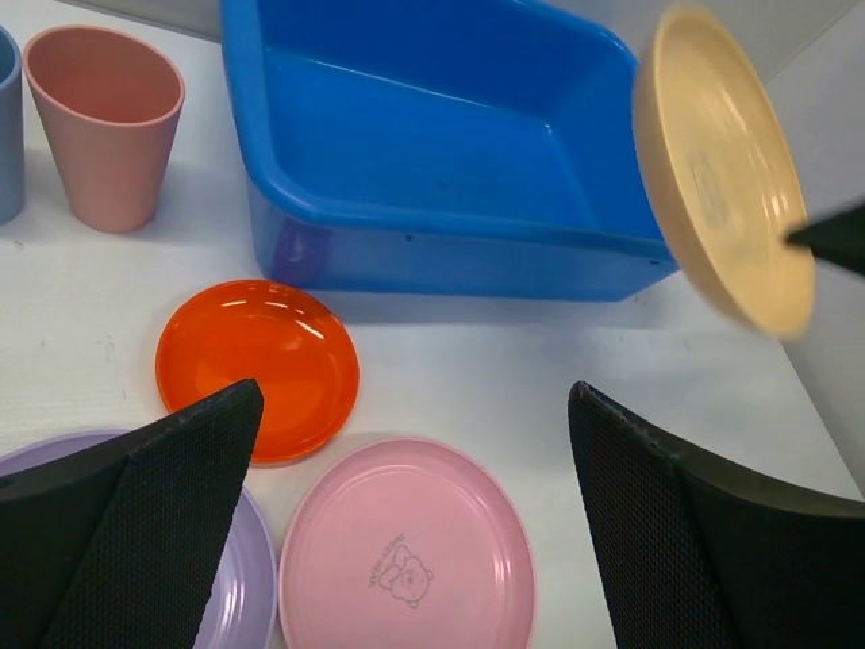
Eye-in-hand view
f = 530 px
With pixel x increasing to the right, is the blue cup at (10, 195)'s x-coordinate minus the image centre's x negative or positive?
negative
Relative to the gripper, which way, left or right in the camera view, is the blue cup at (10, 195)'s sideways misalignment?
left
